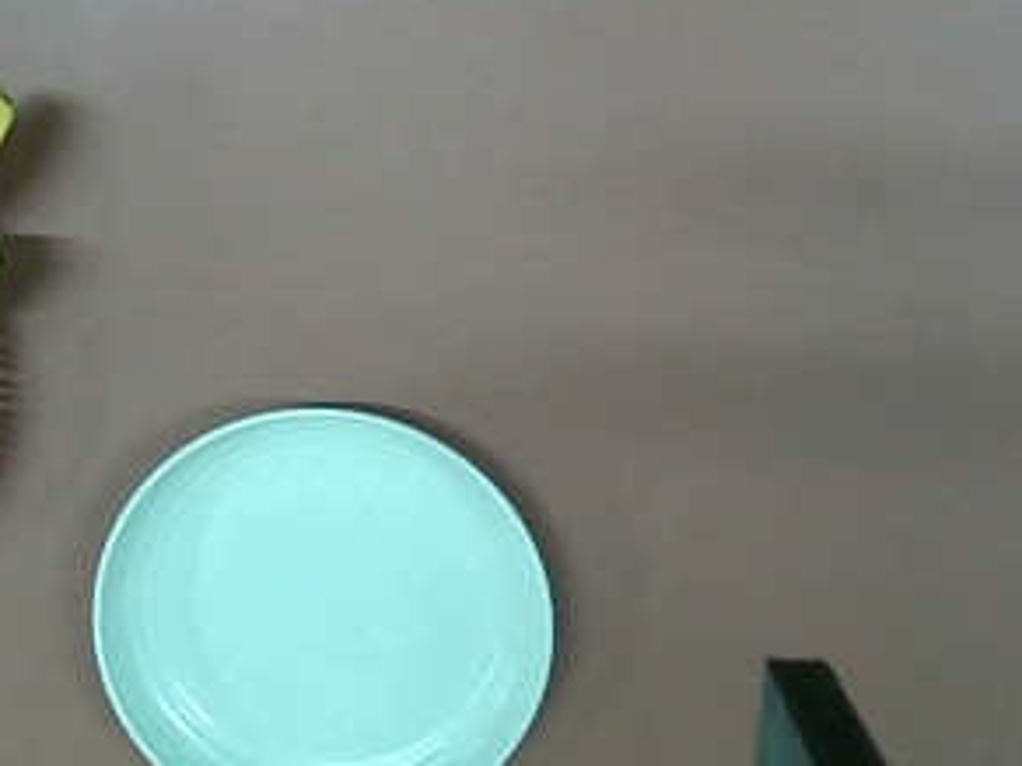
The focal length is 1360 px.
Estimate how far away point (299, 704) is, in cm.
61.0
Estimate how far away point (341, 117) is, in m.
0.57
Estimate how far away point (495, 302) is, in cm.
58.2
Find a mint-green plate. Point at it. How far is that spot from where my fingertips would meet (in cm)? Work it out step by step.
Where the fingertips would meet: at (363, 733), depth ≈ 16.4 cm
Mint-green plate: at (323, 606), depth ≈ 60.2 cm
Forward = object depth - fingertip depth = 60.2 - 16.4 = 43.8 cm
Right of the fingertips ≈ -4.5 cm
Down from the fingertips ≈ 10.9 cm
Total distance = √(forward² + right² + down²) = √(43.8² + (-4.5)² + 10.9²) = 45.4 cm
